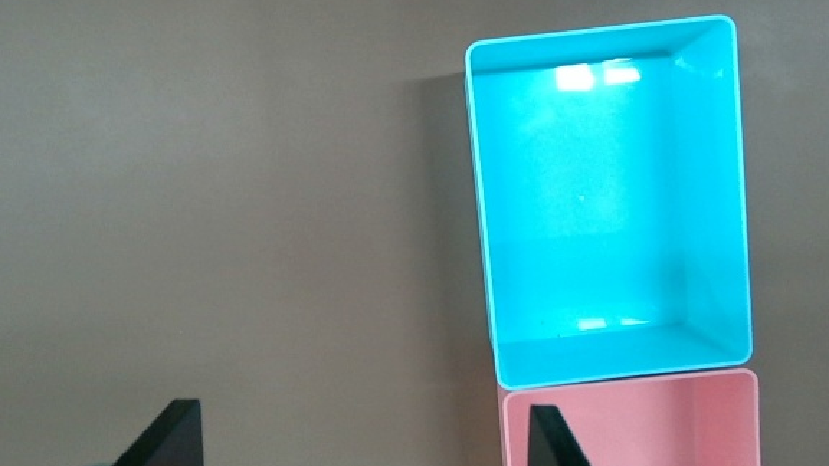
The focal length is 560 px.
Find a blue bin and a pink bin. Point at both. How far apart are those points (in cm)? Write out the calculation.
Blue bin: at (606, 131), depth ~ 60.0 cm
Pink bin: at (680, 430), depth ~ 62.6 cm
Difference in the image plane ~ 34.8 cm
Depth difference = 62.6 - 60.0 = 2.6 cm
Distance = sqrt(difference in the image plane**2 + depth difference**2) = sqrt(34.8**2 + 2.6**2) = 34.9 cm
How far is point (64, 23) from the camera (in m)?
0.590
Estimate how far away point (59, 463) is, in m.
0.633
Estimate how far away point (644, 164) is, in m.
0.603
